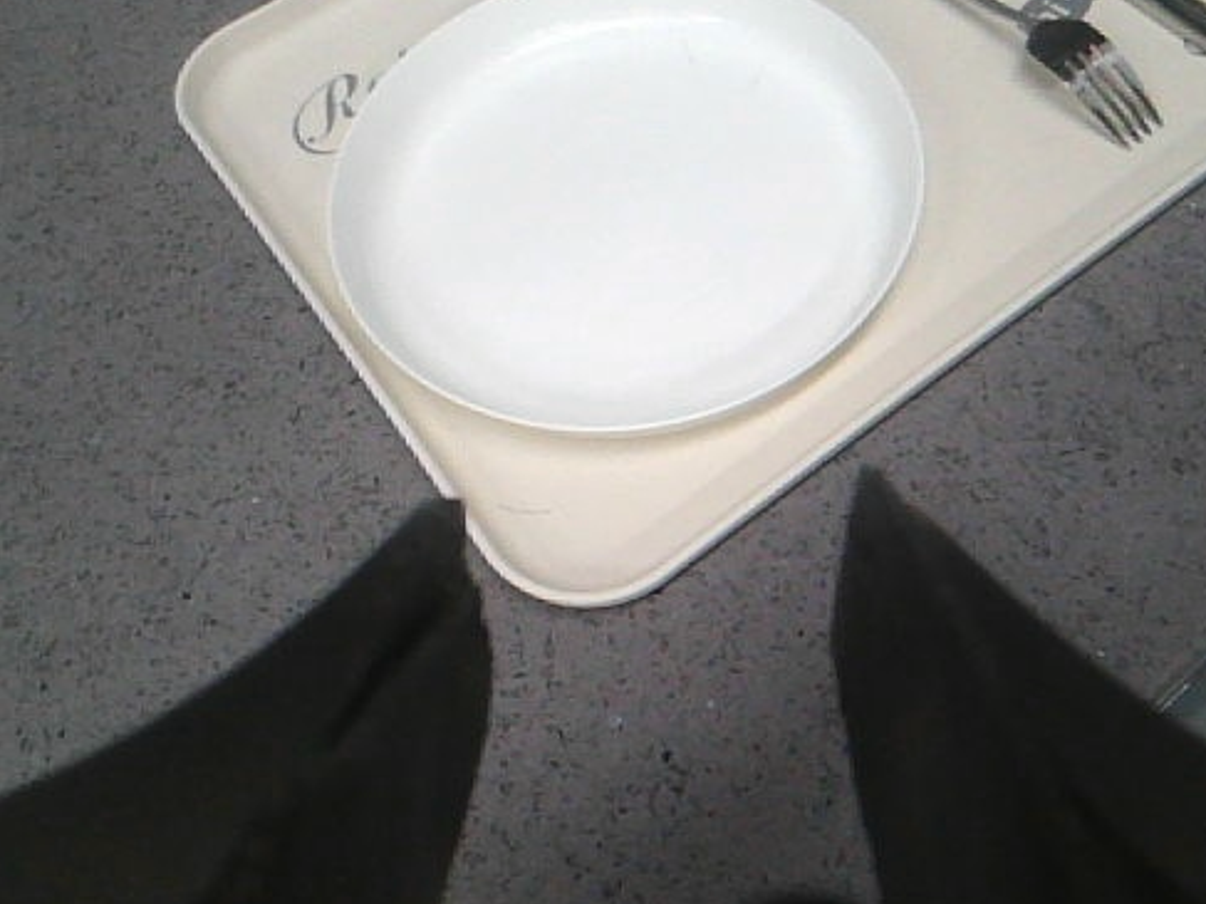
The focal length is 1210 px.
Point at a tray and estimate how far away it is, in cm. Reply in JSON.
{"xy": [583, 521], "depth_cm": 33.0}
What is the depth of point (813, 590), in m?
0.315
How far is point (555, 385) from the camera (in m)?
0.351
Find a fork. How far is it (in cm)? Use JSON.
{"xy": [1073, 50], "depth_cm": 38.5}
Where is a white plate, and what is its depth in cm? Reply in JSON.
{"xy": [627, 194], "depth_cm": 38.8}
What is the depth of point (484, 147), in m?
0.406
